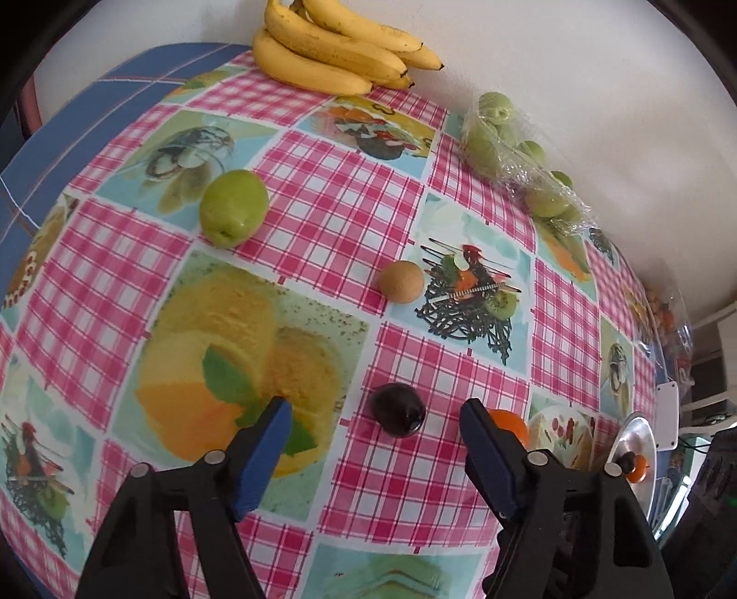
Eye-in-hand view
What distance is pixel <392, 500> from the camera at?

129mm, roughly.

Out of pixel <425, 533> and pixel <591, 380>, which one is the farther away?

Pixel <591, 380>, I'd say.

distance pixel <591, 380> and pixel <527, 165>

214mm or so.

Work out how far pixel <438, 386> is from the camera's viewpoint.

I'd say 159mm.

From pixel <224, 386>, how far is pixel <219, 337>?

Just about 24mm.

